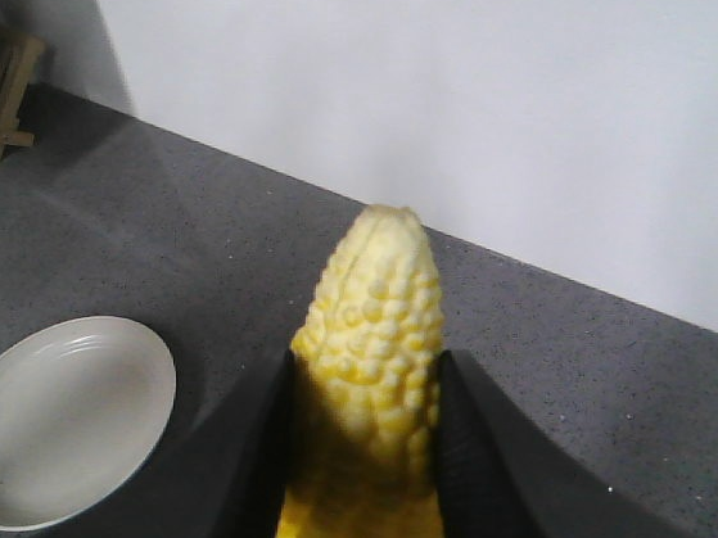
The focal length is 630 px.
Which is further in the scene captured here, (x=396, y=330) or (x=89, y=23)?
(x=89, y=23)

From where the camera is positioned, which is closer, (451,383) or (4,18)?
(451,383)

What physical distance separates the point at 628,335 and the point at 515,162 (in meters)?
0.186

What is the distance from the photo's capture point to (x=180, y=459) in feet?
0.260

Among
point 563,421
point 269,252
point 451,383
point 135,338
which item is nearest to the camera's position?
point 451,383

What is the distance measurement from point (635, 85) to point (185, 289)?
463 mm

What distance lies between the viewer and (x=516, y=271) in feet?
2.084

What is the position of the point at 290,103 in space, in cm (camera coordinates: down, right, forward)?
(-18.0, -7.3, 68.3)

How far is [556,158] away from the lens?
538 millimetres

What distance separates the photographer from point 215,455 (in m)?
0.080

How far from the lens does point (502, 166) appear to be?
1.890 feet

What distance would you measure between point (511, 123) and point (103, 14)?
21.13 inches

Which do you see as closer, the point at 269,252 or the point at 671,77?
the point at 671,77

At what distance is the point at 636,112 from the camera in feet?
1.549

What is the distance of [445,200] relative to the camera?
647 millimetres

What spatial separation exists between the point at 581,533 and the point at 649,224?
521 mm

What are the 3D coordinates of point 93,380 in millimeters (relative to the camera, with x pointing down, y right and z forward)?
(102, -242, 594)

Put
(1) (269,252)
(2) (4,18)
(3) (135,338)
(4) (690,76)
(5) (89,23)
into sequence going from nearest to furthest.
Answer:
(4) (690,76), (3) (135,338), (1) (269,252), (5) (89,23), (2) (4,18)

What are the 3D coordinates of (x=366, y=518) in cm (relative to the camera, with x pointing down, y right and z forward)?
(3.7, 0.1, 9.8)

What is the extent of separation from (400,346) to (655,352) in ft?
1.719

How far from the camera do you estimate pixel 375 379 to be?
103 millimetres

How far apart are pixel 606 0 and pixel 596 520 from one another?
1.474 feet

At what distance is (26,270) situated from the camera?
0.713m
